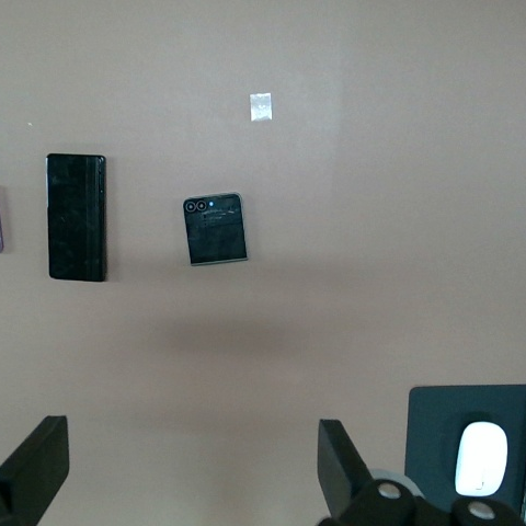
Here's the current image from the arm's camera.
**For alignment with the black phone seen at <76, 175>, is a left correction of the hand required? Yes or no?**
Yes

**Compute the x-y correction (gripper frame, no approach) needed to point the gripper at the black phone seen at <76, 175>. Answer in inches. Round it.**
Left by 7 inches; up by 6 inches.

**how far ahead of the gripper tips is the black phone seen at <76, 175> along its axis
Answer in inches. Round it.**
Approx. 14 inches.

